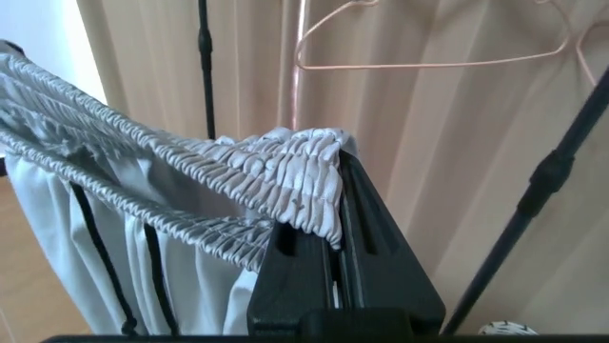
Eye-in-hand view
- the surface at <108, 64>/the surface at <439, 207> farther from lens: the surface at <108, 64>
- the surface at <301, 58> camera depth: 73 centimetres
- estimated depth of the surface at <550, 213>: 58 centimetres
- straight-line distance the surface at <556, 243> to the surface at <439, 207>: 22 centimetres
